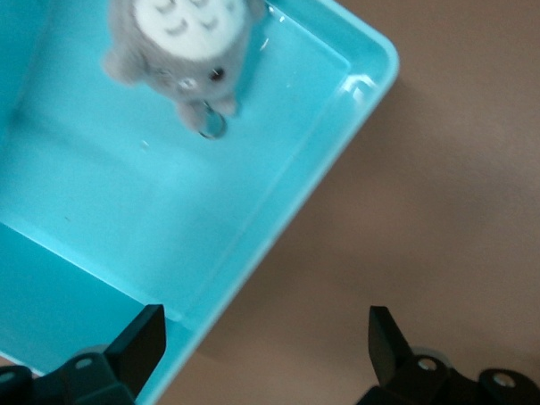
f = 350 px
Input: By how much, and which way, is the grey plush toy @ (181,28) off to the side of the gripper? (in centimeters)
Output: Left by 4.9 cm
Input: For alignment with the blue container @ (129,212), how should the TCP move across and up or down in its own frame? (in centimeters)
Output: Left by 13.6 cm and up by 3.2 cm
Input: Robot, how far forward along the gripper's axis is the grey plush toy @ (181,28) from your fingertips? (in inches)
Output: 1.5 in
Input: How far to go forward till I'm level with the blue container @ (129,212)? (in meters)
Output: 0.156 m
